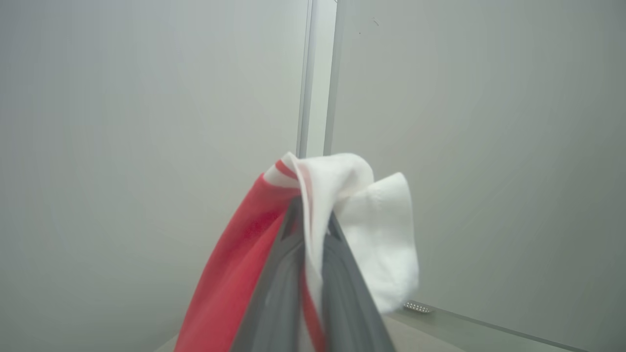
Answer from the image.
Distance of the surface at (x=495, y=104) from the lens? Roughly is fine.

56 cm

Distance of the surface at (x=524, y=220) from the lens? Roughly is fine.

57 cm

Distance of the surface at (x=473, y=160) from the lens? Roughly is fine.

61 cm

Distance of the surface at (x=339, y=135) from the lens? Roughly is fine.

80 cm

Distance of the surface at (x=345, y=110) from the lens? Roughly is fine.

78 cm

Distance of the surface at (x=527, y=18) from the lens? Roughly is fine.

52 cm

